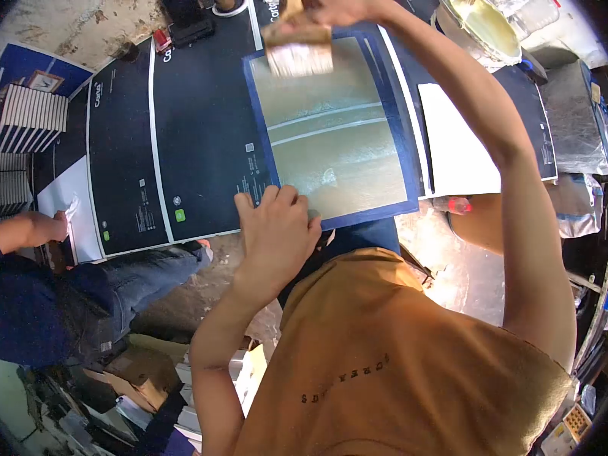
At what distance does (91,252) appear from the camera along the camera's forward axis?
19.80 inches

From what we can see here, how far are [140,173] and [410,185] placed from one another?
0.578 m

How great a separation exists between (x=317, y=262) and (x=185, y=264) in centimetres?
74.0

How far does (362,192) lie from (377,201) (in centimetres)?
2.6

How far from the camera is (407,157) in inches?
12.71

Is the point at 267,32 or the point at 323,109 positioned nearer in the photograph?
the point at 267,32

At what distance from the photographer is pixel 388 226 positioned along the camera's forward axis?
1.703 feet

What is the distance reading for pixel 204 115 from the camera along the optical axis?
1.394ft

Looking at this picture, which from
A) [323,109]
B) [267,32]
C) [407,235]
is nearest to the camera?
[267,32]

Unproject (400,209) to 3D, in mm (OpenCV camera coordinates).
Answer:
(146, -29, 333)

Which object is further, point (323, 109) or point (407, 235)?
point (407, 235)

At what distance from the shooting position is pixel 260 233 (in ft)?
0.813

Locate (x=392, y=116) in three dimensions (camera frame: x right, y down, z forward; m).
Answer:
(0.138, -0.172, 0.313)

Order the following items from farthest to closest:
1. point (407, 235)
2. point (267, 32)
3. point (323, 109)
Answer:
point (407, 235) → point (323, 109) → point (267, 32)

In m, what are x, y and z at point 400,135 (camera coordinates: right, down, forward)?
(0.150, -0.142, 0.318)

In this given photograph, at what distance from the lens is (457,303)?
4.575 feet

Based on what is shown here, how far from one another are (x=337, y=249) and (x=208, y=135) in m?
0.370

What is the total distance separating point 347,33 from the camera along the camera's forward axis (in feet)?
0.940

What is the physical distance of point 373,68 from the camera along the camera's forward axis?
0.298 m

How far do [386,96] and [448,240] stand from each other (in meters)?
1.268

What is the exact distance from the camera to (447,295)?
1368 mm

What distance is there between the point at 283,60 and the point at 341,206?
24.1 cm
